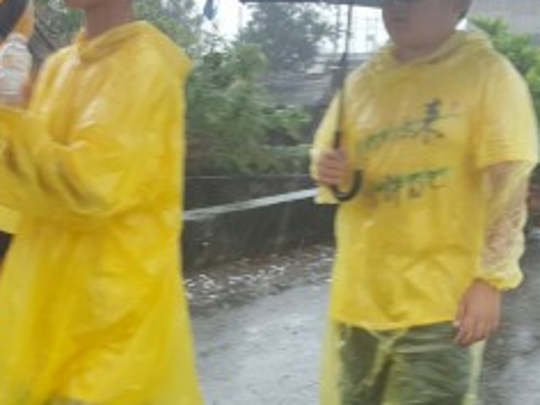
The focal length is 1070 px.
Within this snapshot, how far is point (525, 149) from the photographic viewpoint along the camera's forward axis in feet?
9.47

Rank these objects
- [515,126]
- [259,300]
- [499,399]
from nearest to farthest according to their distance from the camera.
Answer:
[515,126]
[499,399]
[259,300]

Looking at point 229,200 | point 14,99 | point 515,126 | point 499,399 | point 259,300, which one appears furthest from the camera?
point 229,200

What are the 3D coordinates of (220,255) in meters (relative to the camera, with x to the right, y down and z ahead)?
(-0.35, 0.38, 7.65)

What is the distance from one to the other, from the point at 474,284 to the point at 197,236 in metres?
4.55

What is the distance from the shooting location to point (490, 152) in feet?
9.54

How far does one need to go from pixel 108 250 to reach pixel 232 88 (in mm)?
7053

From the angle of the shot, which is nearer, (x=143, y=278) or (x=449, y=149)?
(x=143, y=278)

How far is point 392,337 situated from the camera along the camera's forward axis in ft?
9.81

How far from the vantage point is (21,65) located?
208 centimetres

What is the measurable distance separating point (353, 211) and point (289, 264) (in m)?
4.83

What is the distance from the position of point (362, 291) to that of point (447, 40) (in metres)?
0.74

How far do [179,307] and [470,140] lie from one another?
104cm

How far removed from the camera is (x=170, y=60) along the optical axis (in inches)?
90.1

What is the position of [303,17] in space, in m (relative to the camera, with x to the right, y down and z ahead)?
(0.37, -2.09, 12.25)

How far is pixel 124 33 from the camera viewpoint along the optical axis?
228 centimetres

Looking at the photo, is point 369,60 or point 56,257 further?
point 369,60

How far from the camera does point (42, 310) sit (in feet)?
7.29

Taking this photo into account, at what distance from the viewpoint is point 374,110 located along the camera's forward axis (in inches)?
122

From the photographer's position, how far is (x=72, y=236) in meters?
2.22

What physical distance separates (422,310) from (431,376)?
7.3 inches

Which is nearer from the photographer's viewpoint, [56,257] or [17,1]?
[56,257]

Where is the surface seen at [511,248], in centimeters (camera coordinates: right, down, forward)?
(65, 12, 293)
